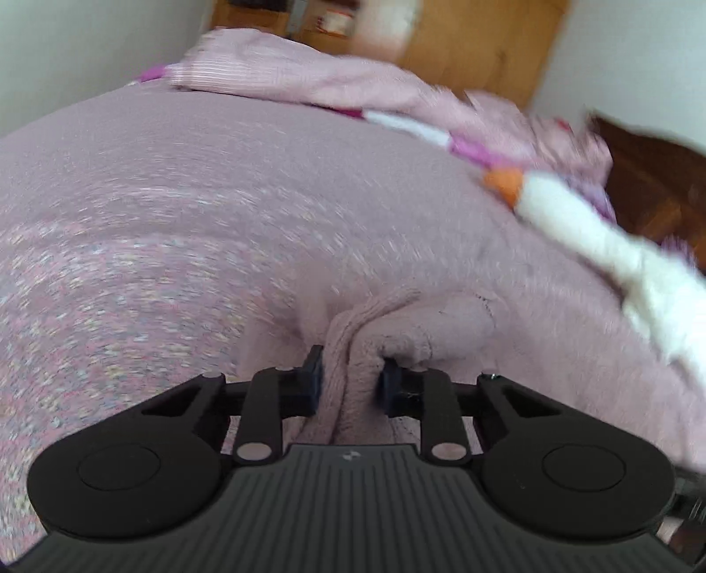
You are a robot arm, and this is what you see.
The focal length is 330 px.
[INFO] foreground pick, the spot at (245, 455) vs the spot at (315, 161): The spot at (245, 455)
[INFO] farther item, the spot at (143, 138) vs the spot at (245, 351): The spot at (143, 138)
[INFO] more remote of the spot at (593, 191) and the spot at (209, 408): The spot at (593, 191)
